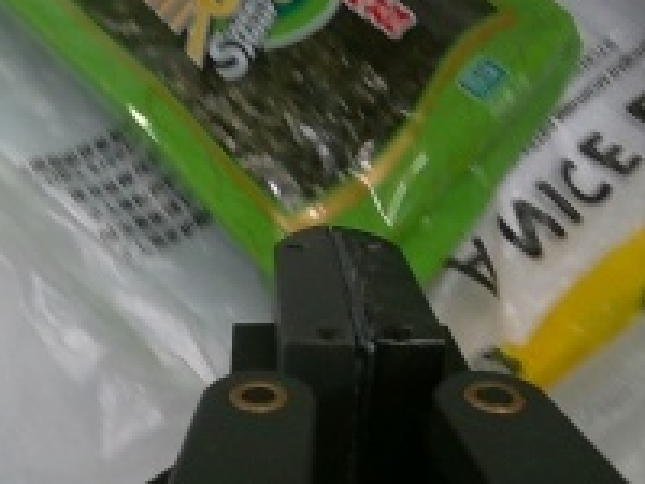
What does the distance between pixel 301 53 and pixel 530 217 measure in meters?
0.068

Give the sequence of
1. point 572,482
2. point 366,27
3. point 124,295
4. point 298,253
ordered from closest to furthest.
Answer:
point 572,482 < point 298,253 < point 124,295 < point 366,27

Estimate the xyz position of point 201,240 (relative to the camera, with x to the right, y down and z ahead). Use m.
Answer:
(-0.025, 0.000, 0.142)

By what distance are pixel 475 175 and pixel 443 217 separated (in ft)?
0.046

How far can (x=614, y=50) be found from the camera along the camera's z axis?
207 millimetres

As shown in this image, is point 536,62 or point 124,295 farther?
point 536,62

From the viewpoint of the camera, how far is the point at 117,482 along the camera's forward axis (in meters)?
0.119

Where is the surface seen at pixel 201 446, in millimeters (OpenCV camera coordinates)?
(-11, 19, 63)

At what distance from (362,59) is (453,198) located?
3.5 cm

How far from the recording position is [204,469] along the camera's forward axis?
0.198ft

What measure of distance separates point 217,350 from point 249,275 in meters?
0.017

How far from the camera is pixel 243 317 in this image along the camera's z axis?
0.137 m

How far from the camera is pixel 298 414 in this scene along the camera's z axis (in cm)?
7.0

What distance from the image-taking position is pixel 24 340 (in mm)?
124

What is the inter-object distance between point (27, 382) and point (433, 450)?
3.18 inches

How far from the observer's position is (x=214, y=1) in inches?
5.76

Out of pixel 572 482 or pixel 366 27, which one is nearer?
pixel 572 482

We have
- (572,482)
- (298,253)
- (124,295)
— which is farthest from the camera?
(124,295)

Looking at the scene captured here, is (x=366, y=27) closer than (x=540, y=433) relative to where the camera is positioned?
No

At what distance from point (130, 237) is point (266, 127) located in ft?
0.113

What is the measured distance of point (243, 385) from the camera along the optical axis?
0.075m

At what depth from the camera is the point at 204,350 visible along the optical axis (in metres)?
0.132

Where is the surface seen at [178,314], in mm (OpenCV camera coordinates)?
(-28, 14, 134)
